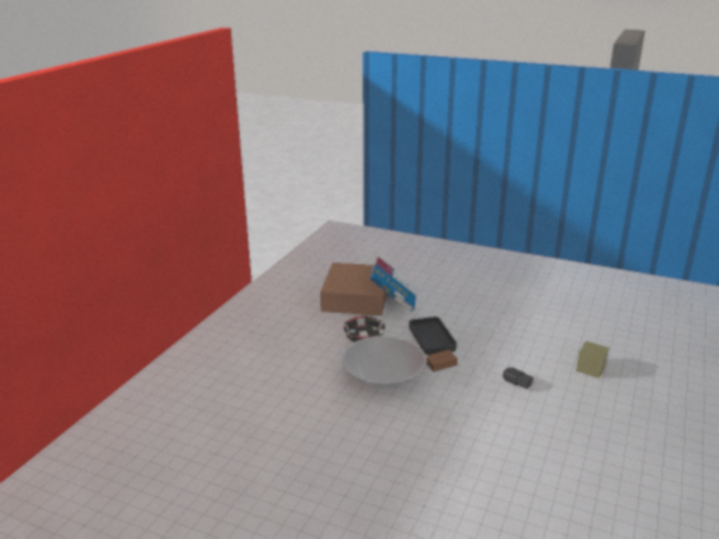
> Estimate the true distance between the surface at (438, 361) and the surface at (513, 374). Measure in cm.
9.4 cm.
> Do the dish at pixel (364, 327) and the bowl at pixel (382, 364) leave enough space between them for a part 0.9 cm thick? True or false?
True.
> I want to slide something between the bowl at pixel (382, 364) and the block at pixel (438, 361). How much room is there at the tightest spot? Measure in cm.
0.9 cm.
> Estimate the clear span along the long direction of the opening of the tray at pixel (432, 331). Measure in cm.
7.4 cm.
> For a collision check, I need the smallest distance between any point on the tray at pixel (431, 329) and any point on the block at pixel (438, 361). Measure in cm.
1.0 cm.
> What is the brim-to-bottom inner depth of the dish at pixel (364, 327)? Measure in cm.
1.0 cm.
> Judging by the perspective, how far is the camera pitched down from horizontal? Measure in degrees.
27 deg.
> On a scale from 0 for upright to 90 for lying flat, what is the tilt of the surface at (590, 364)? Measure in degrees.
1 deg.
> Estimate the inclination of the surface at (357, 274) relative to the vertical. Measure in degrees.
90 deg.
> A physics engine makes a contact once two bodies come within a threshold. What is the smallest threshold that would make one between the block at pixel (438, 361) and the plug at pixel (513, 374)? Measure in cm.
6.0 cm.
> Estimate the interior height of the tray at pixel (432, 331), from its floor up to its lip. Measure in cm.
0.8 cm.
